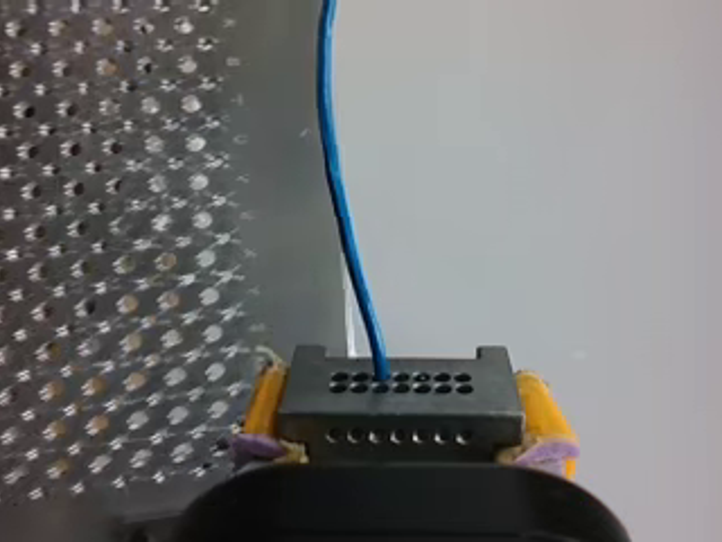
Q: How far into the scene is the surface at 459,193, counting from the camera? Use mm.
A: 388 millimeters
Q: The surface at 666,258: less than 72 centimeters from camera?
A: yes
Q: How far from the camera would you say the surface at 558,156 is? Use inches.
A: 15.6 inches
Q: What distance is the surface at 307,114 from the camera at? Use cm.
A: 37.0 centimeters
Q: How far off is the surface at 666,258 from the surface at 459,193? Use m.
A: 0.138 meters
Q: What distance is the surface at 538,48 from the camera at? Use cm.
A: 39.6 centimeters
